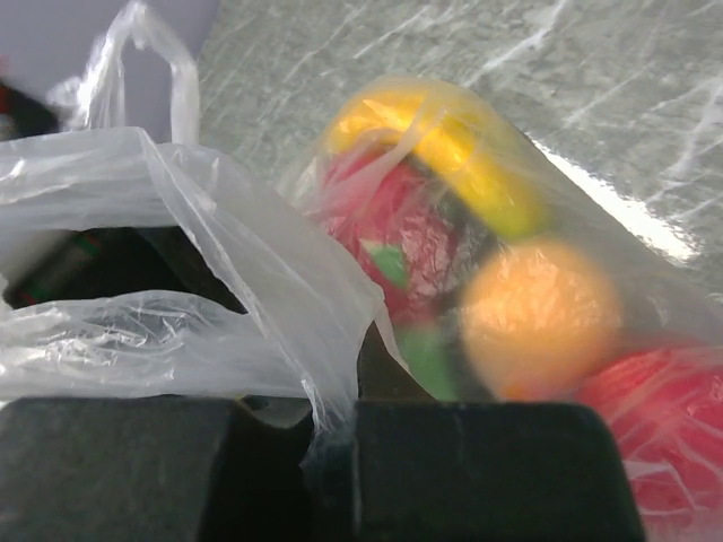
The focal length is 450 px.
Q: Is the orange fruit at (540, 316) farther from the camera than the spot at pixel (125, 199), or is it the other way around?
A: the orange fruit at (540, 316)
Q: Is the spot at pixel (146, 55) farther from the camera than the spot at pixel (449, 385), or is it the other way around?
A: the spot at pixel (146, 55)
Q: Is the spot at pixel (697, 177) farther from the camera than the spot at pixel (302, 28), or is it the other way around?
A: the spot at pixel (302, 28)
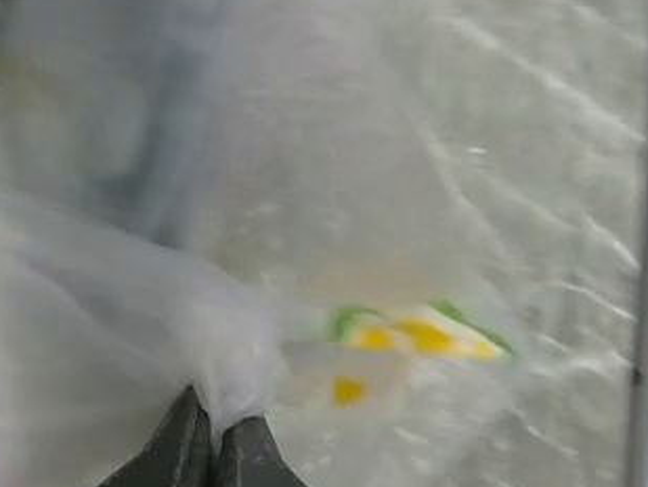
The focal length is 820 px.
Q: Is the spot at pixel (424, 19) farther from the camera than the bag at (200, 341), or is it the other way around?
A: the spot at pixel (424, 19)
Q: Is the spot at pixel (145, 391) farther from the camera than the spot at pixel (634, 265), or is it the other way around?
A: the spot at pixel (634, 265)
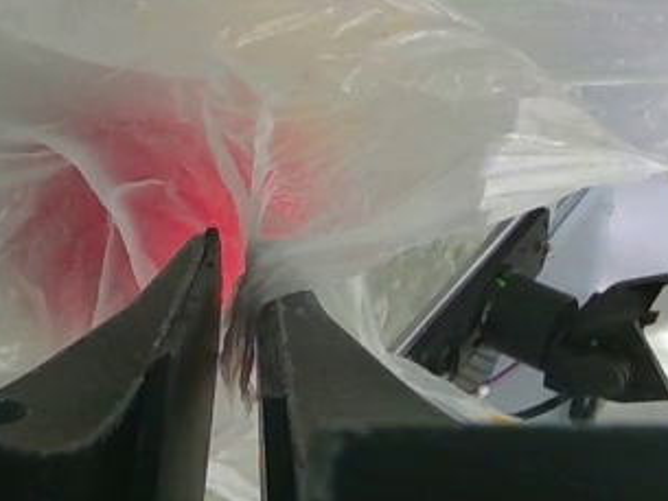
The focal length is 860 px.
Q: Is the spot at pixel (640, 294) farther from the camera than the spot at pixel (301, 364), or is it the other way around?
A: the spot at pixel (640, 294)
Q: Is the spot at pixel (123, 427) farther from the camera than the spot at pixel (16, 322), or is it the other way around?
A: the spot at pixel (16, 322)
